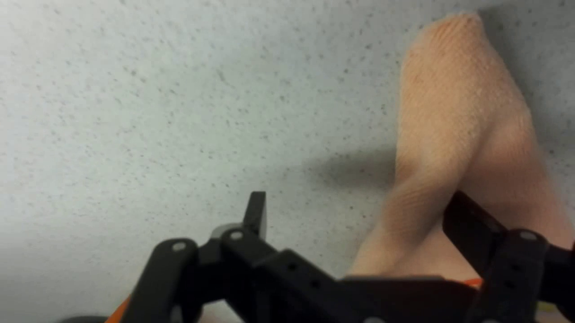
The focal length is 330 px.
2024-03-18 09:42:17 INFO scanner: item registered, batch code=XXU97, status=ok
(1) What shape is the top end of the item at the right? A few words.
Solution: Narrow, with a blunt tip
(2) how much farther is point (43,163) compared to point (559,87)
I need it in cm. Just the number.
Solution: 8.4
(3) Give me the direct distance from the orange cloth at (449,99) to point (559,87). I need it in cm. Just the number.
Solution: 5.5
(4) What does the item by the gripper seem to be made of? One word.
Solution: Fabric
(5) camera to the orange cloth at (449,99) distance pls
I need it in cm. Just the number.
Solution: 14.1
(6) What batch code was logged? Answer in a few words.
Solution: XXU97
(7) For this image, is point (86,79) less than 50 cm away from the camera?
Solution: yes
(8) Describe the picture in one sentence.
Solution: A black robotic gripper is at a folded, peach-coloured piece of fabric on a pale, speckled surface.
